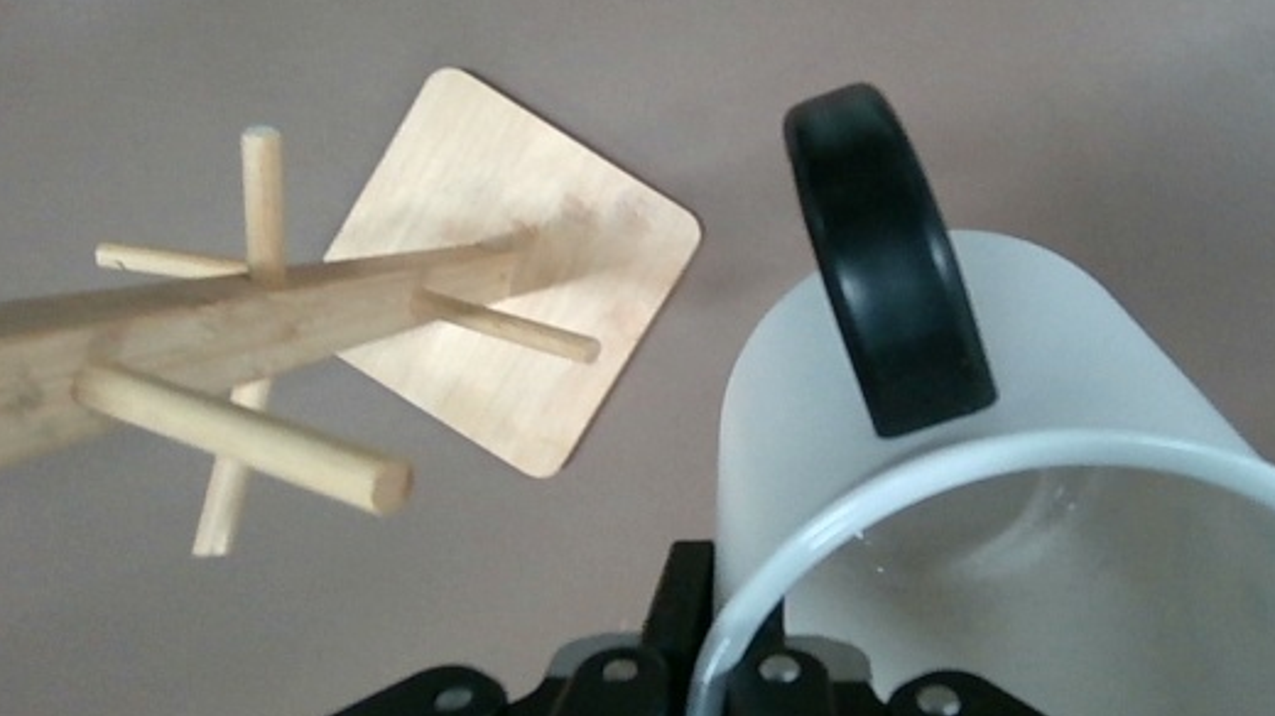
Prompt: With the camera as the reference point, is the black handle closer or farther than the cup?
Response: closer

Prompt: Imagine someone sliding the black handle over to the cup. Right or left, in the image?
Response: right

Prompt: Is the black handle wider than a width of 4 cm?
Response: No

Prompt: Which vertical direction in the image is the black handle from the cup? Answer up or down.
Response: up

